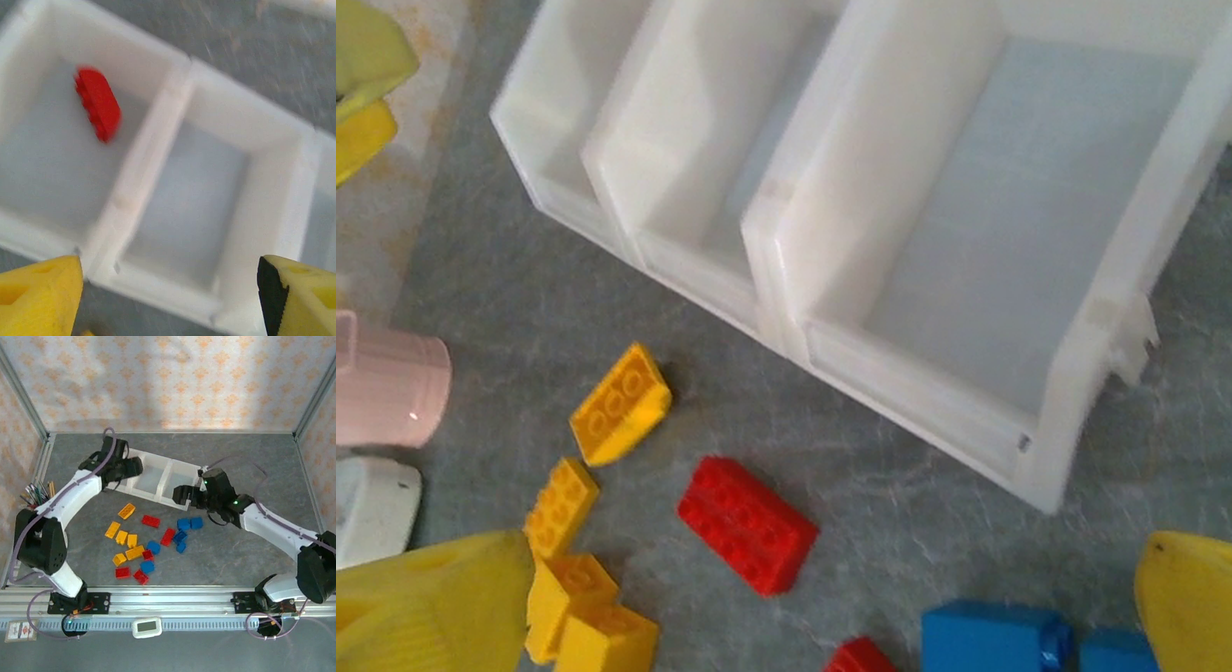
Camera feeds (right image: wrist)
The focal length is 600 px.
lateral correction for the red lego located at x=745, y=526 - left
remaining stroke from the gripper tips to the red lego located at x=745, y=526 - 0.127 m
